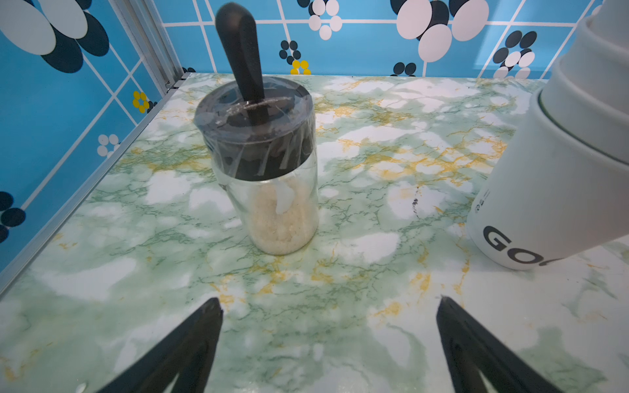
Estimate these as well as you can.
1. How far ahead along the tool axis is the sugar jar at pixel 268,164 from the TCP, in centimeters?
4.1 cm from the fingertips.
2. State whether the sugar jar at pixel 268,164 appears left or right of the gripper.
Left for the sugar jar at pixel 268,164.
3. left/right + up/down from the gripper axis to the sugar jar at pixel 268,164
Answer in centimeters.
You'd move 2.9 cm to the left and 4.6 cm up.
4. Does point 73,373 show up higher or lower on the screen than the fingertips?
Point 73,373 is lower in the 2D image.
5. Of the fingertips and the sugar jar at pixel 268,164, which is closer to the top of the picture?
The sugar jar at pixel 268,164 is closer to the top edge than the fingertips.
